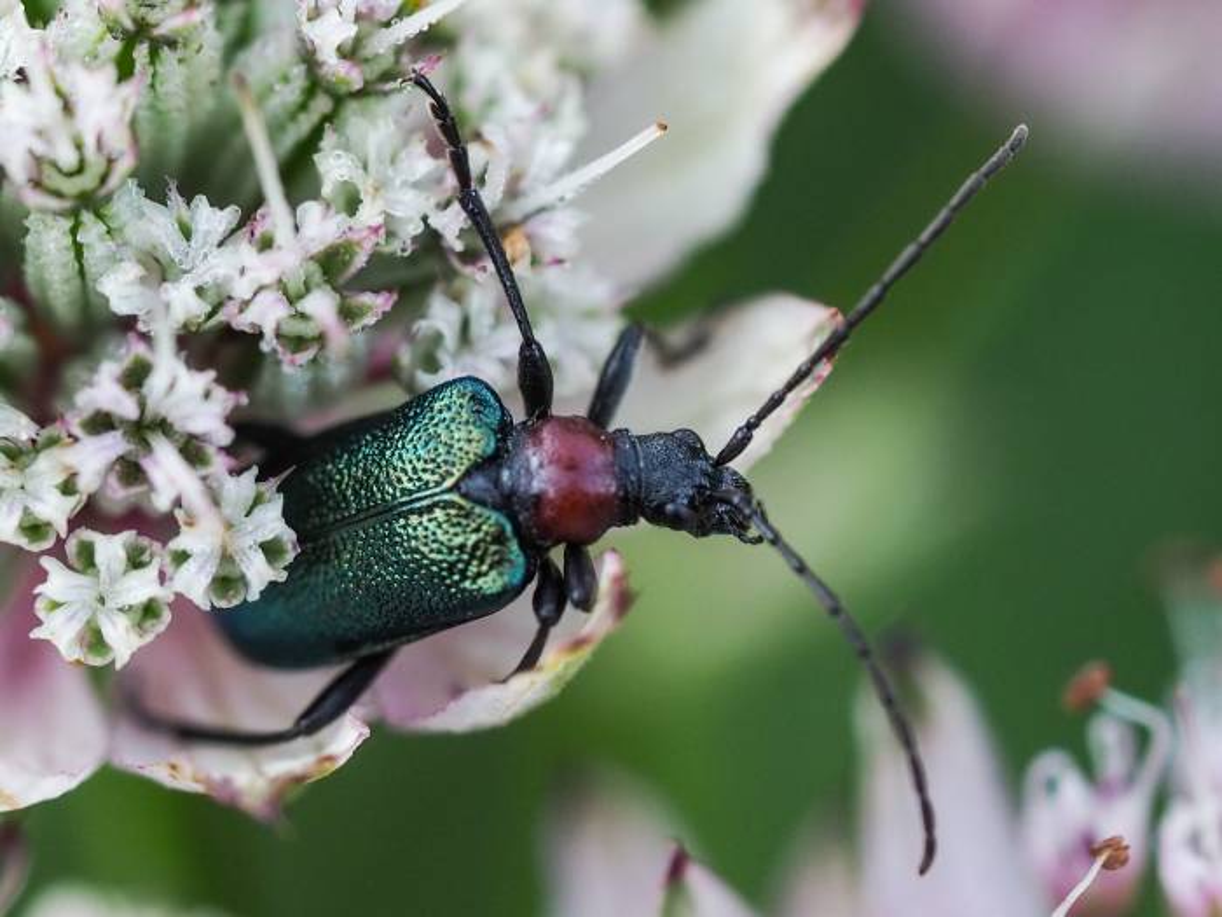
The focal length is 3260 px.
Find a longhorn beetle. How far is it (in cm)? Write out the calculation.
Position in the image: (501, 505)
Edge pixels: (131, 701), (1025, 135)
Apparent span = √((1025 − 131)² + (701 − 135)²) = 1058 px
Real span ≈ 1.6 cm
Depth = focal length × real span ÷ apparent span = 3260 × 1.6 ÷ 1058 = 4.9 cm
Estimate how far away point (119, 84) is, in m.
0.048
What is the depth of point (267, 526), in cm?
4.8
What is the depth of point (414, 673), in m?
0.052
